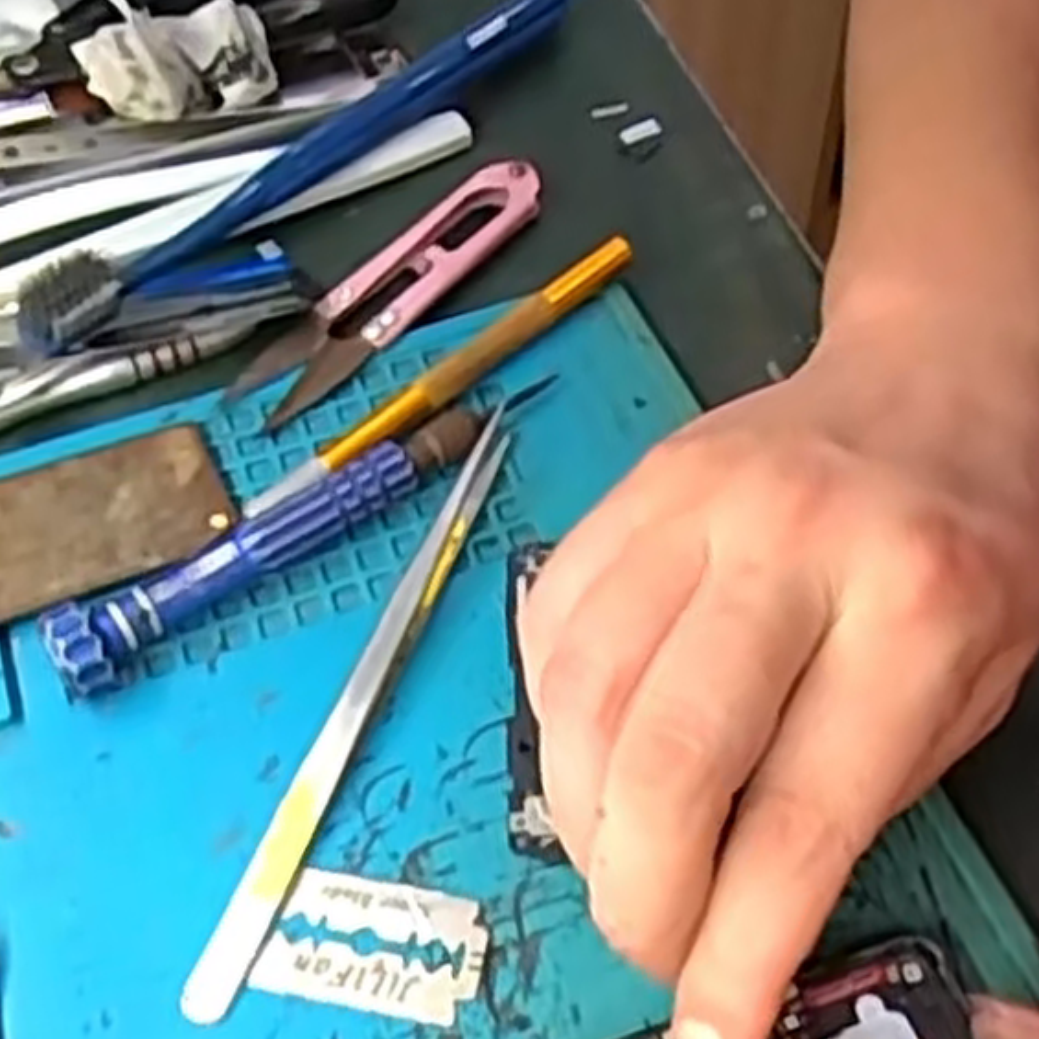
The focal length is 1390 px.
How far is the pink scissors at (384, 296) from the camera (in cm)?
34.3
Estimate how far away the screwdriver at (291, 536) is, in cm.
29.7
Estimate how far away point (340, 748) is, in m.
0.272
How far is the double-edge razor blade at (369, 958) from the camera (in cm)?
24.7
